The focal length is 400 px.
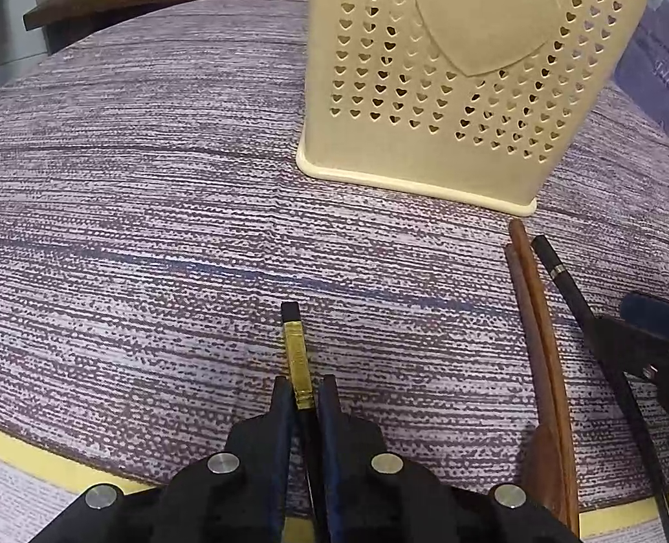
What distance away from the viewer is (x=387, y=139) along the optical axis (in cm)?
17.3

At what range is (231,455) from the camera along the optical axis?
0.242 feet

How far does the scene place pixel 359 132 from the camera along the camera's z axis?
6.75 inches

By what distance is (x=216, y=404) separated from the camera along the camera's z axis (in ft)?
0.40

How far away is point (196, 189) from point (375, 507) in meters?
0.16

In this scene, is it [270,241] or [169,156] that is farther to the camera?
[169,156]

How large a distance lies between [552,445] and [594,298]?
3.57 inches

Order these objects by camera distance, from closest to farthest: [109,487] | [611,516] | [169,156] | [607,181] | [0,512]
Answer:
1. [109,487]
2. [0,512]
3. [611,516]
4. [169,156]
5. [607,181]

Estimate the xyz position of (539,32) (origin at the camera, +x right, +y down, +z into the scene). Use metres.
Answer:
(0.080, -0.091, 0.117)

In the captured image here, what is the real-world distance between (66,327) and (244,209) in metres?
0.09

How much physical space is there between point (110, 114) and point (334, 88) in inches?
6.27

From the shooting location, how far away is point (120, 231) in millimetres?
158

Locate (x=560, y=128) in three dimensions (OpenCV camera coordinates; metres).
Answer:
(0.104, -0.065, 0.152)

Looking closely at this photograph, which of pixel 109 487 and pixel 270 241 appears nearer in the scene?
pixel 109 487

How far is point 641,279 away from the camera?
18.4 cm

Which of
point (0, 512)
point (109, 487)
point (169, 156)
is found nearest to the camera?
point (109, 487)

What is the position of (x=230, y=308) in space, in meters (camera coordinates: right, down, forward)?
(-0.038, 0.013, 0.143)

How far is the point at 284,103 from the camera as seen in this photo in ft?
0.76

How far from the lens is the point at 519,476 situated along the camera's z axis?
116mm

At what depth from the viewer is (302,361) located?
0.13m

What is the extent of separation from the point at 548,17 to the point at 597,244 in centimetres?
13.5

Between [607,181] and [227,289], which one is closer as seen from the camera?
[227,289]

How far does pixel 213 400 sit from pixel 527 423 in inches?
4.49
